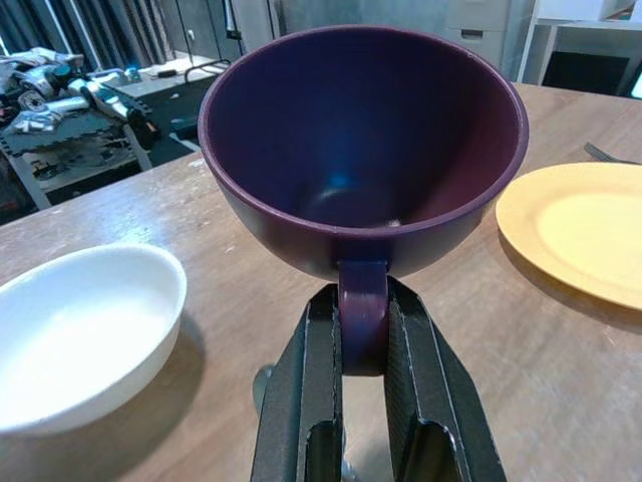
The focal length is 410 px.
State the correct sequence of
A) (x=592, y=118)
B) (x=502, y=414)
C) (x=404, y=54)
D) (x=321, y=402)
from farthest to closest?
(x=592, y=118) > (x=502, y=414) > (x=404, y=54) > (x=321, y=402)

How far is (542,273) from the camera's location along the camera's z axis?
0.279 m

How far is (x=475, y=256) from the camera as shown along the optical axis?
0.302 meters

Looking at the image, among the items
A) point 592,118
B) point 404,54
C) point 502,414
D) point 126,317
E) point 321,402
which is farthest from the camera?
point 592,118

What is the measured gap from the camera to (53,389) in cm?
24.2

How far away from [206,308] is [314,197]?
0.160 m

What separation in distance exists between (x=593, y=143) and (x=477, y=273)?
27.0cm

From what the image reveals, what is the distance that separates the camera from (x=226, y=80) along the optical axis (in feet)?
0.376

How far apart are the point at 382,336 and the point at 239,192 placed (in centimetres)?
4.5

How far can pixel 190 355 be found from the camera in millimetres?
255

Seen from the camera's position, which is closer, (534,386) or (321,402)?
(321,402)

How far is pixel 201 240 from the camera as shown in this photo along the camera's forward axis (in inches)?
14.28

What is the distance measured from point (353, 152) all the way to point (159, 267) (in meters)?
0.171

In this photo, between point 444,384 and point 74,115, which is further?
point 74,115

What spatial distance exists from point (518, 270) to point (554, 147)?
0.226 metres

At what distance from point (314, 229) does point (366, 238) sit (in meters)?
0.011

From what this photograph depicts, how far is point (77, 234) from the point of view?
0.398 meters

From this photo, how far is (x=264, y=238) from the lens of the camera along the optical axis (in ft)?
0.340

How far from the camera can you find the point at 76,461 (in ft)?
0.670

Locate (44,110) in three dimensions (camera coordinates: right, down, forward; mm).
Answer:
(-1039, -480, 1466)

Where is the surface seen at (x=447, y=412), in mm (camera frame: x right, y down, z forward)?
(20, 28, 66)

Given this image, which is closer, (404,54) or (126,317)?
(404,54)

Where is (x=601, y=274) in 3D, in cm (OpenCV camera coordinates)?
(18.2, 2.2, 26.6)
